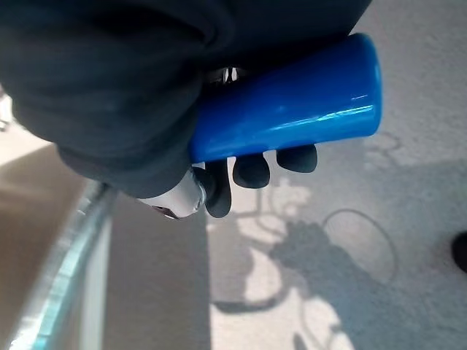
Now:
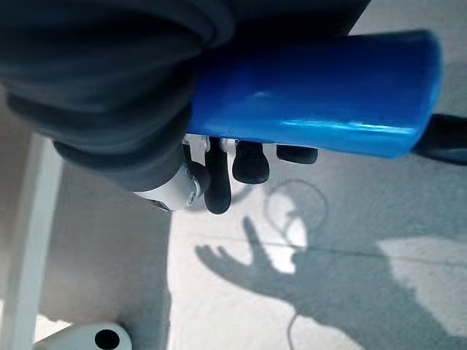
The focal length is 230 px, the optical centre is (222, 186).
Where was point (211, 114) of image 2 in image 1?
on the gripper
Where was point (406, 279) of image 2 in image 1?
out of view
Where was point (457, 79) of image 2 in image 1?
out of view
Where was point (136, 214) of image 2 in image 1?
out of view
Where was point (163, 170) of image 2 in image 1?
on the gripper
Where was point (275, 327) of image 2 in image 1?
out of view
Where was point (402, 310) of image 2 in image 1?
out of view
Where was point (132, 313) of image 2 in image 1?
out of view
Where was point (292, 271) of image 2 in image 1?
out of view
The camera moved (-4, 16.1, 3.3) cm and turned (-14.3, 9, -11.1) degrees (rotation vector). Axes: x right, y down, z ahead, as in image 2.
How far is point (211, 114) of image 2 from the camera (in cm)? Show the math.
Same point in image 1: it moves with the camera, so can't triangulate
Estimated depth ≈ 9.4 cm
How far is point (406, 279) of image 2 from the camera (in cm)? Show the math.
Same point in image 1: out of view, so can't triangulate
Estimated depth ≈ 39.9 cm
